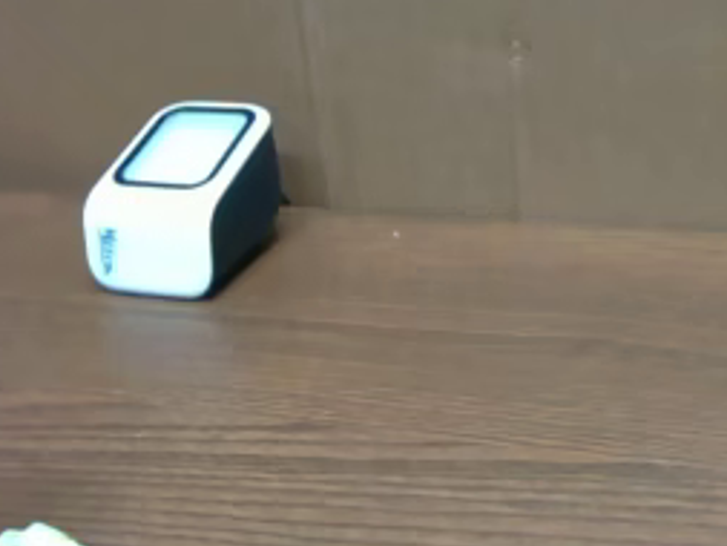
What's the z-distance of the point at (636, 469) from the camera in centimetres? 39 cm.
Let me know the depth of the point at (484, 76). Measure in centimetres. 62 cm.
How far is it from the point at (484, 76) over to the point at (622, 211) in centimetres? 13 cm.
